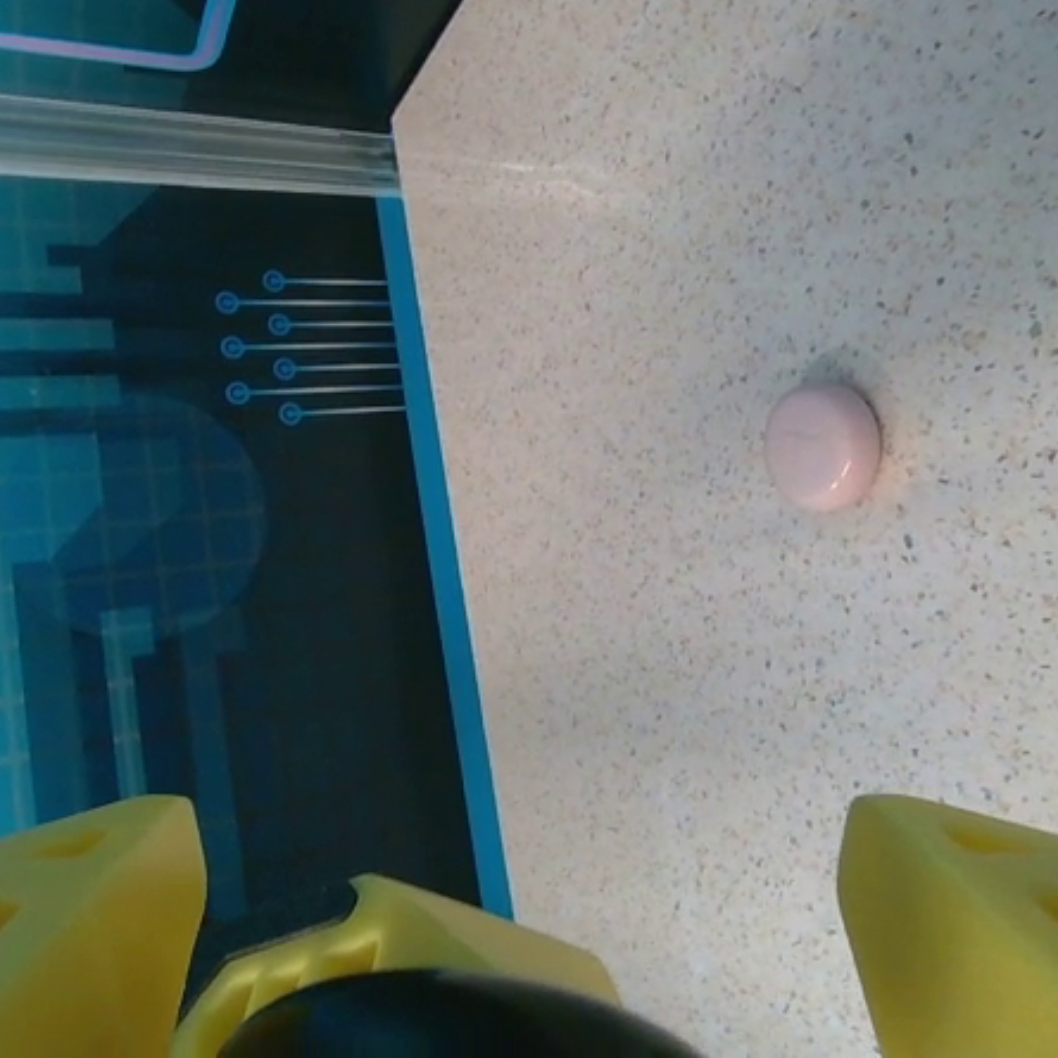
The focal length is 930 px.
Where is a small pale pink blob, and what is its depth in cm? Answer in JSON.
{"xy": [821, 429], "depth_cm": 34.3}
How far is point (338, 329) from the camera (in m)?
0.768
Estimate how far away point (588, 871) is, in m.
0.555
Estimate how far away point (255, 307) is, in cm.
74.0
